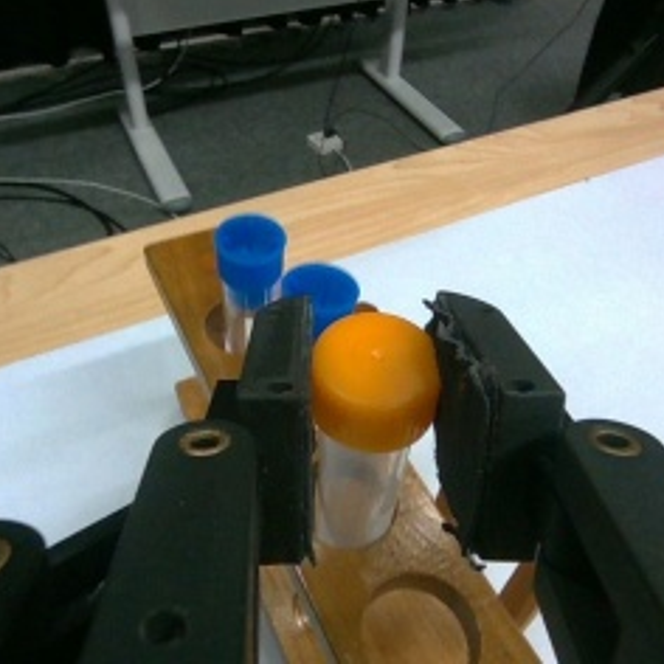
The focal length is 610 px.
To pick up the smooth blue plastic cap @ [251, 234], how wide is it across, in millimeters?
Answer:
15 mm
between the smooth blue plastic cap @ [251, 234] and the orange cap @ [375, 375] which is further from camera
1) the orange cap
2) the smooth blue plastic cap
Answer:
2)
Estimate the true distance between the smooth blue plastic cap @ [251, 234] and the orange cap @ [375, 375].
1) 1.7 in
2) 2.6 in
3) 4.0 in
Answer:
2)
